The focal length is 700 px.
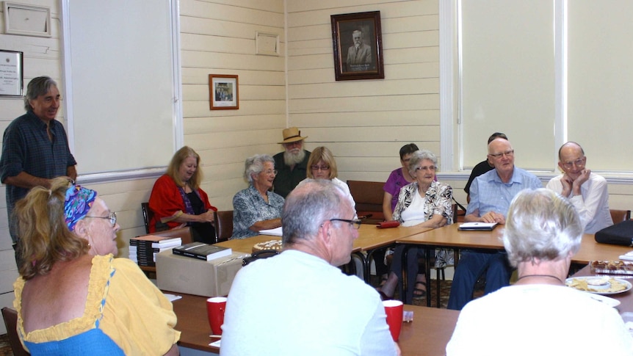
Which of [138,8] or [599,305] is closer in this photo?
[599,305]

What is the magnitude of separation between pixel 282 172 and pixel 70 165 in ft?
8.06

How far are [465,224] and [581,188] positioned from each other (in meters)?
0.90

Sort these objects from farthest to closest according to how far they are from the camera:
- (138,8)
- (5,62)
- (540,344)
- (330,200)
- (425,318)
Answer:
(138,8)
(5,62)
(425,318)
(330,200)
(540,344)

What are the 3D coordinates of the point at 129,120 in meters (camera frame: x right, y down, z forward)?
(-1.58, -0.48, 5.92)

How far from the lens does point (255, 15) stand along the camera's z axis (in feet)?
23.4

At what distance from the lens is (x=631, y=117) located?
5926 millimetres

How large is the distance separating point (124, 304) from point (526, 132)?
500 cm

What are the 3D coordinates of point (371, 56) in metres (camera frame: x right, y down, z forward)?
(0.55, -1.21, 7.04)

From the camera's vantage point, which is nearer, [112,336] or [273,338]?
[273,338]

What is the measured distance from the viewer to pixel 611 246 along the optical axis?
4031 millimetres

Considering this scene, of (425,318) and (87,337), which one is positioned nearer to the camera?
(87,337)

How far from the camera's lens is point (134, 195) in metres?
5.93

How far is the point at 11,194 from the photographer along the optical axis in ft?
15.7

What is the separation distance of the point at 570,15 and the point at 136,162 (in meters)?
3.96

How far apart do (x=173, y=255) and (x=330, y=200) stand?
4.78 feet

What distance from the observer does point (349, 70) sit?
7.18 metres

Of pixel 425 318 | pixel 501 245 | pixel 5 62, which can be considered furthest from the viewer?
pixel 5 62

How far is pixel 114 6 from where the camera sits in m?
5.75

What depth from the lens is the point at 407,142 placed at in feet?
22.8

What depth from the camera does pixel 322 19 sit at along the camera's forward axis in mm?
7293

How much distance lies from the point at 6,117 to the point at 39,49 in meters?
0.57

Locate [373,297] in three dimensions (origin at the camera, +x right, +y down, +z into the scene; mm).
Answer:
(149, 314, 1845)
